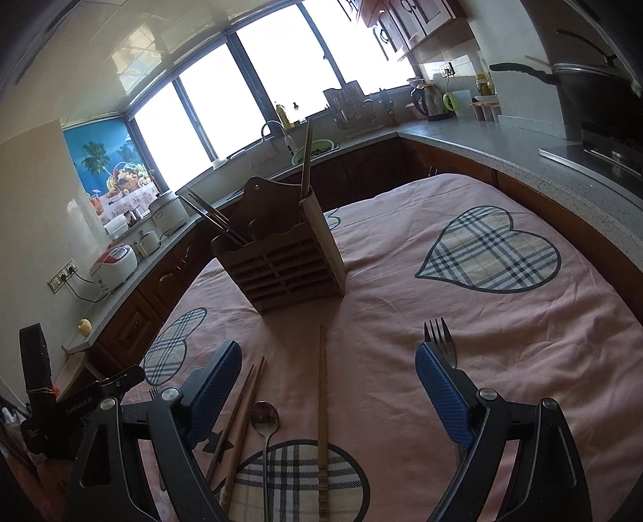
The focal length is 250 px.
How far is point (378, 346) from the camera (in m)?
0.24
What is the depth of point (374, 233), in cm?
43.3
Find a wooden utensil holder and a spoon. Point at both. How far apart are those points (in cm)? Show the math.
Wooden utensil holder: at (295, 265), depth ≈ 31.9 cm
Spoon: at (264, 417), depth ≈ 20.8 cm
Difference in the image plane ≈ 15.4 cm
Depth difference = 31.9 − 20.8 = 11.1 cm
Straight-line distance = √(difference in the image plane² + depth difference²) = √(15.4² + 11.1²) = 19.0 cm
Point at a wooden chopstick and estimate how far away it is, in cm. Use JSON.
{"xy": [322, 414], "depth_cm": 20.4}
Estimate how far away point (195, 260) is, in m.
1.45
